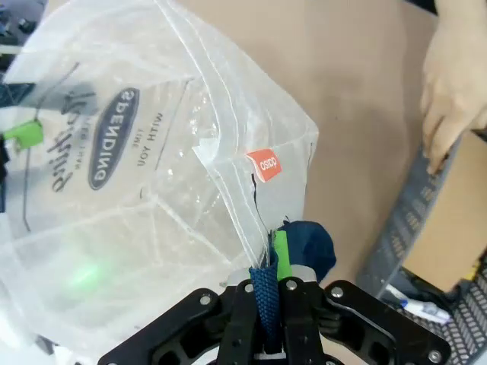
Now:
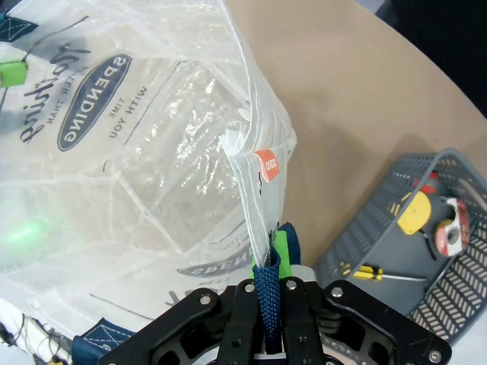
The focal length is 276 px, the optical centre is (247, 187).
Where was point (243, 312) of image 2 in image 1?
on the gripper
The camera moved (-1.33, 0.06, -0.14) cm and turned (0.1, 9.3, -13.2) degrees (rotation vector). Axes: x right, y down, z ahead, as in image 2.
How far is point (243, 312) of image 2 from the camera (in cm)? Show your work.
Same point in image 1: it moves with the camera, so can't triangulate
Estimated depth ≈ 9.2 cm
